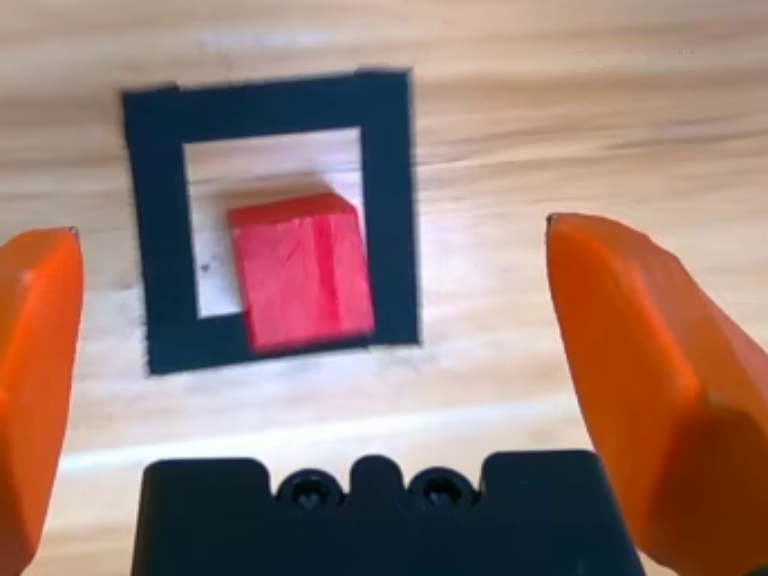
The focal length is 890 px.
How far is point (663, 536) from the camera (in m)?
0.109
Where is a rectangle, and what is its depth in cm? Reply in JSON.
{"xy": [388, 223], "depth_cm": 32.1}
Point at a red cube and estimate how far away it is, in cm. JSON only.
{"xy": [298, 272], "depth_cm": 28.3}
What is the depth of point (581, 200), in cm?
32.8
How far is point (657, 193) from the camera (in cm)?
33.1
